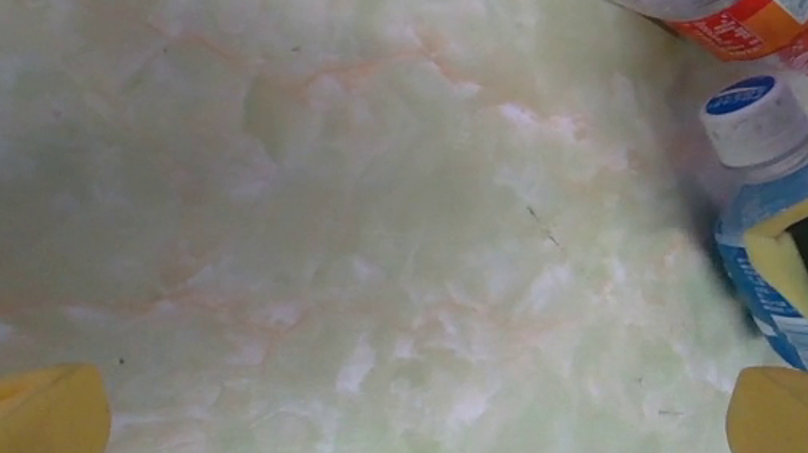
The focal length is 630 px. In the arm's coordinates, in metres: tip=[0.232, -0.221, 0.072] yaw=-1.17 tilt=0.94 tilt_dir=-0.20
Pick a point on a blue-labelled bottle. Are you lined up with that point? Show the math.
Blue-labelled bottle: at (757, 125)
Where the gripper would land, going straight down: (259, 339)
Gap right in the image ≈ 0.163 m
Gap up in the image ≈ 0.070 m
Image right, in the arm's axes = (cos(yaw), sin(yaw)) = (cos(-1.17), sin(-1.17)) = (0.390, -0.921)
Image up, in the arm's axes = (-sin(yaw), cos(yaw)) = (0.921, 0.390)
Move = gap right × image right + gap up × image up = 0.163 × (0.390, -0.921) + 0.070 × (0.921, 0.390) = (0.128, -0.123) m
New position = tip + move = (0.232, -0.221) + (0.128, -0.123) = (0.360, -0.344) m
Length of the move = √(0.128² + (-0.123)²) = 0.178 m
Lined up (within 0.02 m)? 0.178 ≥ 0.02, so no
